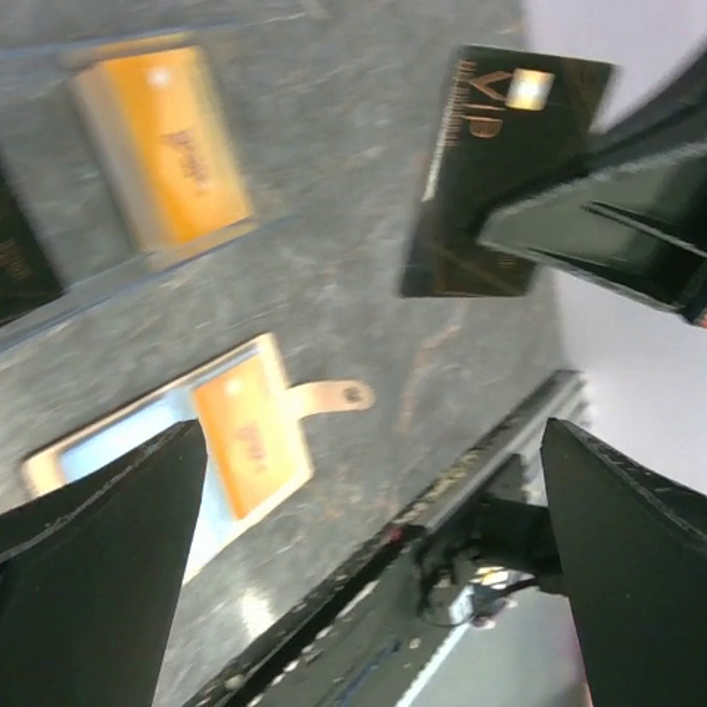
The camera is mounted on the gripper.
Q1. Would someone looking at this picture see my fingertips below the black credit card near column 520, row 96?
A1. yes

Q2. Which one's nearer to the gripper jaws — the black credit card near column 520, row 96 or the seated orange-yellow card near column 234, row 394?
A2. black credit card

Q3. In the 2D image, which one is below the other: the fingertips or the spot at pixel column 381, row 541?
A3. the spot at pixel column 381, row 541

